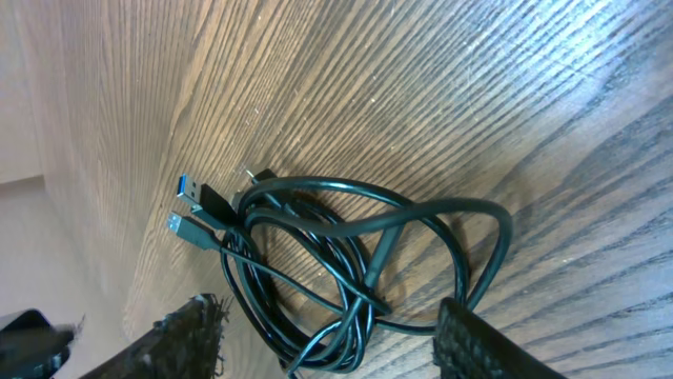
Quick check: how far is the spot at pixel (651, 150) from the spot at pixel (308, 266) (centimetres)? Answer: Roughly 16.6 cm
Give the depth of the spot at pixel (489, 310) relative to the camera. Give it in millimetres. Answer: Roughly 138 mm
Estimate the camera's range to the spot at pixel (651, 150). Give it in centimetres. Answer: Roughly 9.1 cm
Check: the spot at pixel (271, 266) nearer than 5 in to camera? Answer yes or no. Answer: No
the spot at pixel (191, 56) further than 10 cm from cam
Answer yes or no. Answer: Yes
